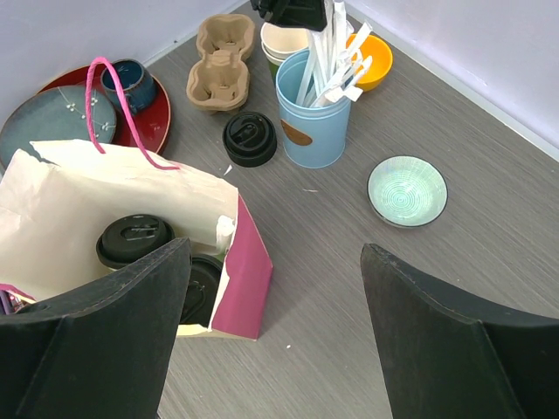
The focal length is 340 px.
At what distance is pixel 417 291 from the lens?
89 millimetres

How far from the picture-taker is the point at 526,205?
0.522m

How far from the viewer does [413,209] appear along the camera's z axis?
50.8 cm

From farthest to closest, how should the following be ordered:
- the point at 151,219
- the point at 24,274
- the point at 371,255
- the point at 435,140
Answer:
1. the point at 435,140
2. the point at 151,219
3. the point at 24,274
4. the point at 371,255

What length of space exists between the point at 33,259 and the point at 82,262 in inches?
2.69

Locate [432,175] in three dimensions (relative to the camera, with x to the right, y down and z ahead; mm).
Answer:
(222, -50, 498)

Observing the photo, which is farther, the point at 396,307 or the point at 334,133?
the point at 334,133

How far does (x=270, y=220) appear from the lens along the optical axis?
54.6 cm

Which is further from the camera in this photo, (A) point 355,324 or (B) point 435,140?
(B) point 435,140

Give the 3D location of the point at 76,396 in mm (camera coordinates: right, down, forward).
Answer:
(-43, 39, 71)

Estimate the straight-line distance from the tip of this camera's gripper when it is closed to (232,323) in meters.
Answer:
0.180

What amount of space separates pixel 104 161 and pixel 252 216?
26.7 centimetres

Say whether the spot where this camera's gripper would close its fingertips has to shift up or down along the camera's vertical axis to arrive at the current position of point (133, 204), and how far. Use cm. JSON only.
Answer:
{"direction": "up", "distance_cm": 2.3}

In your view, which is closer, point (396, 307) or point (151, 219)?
point (396, 307)

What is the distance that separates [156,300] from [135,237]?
1.027ft

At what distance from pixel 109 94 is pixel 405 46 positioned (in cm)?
56.6

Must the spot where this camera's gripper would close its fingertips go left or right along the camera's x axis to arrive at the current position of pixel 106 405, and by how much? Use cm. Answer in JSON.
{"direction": "left", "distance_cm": 3.9}

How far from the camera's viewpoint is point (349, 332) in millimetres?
475

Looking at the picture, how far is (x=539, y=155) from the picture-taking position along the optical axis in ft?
1.810

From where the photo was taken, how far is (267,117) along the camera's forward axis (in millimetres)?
621

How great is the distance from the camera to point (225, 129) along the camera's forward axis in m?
0.572

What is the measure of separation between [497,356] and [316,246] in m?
0.470

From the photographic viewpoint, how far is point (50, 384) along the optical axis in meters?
0.063

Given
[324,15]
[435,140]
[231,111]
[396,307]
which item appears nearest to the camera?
[396,307]

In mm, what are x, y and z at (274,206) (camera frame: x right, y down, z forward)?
(-10, -4, 555)

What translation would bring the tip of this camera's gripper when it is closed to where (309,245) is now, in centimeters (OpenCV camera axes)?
(4.7, 3.8, 37.7)

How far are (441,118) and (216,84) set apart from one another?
40.8cm
